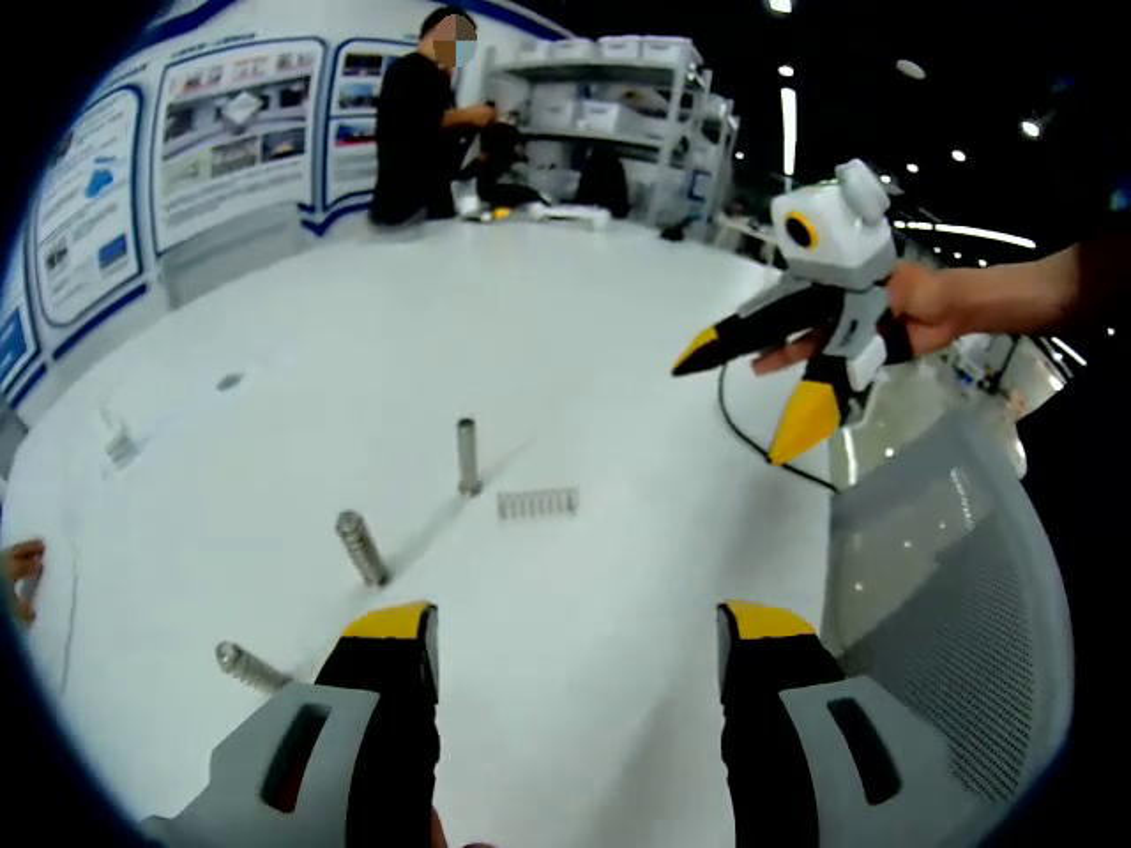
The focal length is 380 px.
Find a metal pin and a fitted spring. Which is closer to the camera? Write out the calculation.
Metal pin: pixel (350, 529), depth ≈ 14.9 cm
Fitted spring: pixel (543, 502), depth ≈ 25.0 cm
Comparison: 14.9 < 25.0
Closer to the camera: metal pin
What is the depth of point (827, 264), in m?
0.174
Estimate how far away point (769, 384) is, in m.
0.438
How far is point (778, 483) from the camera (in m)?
0.295
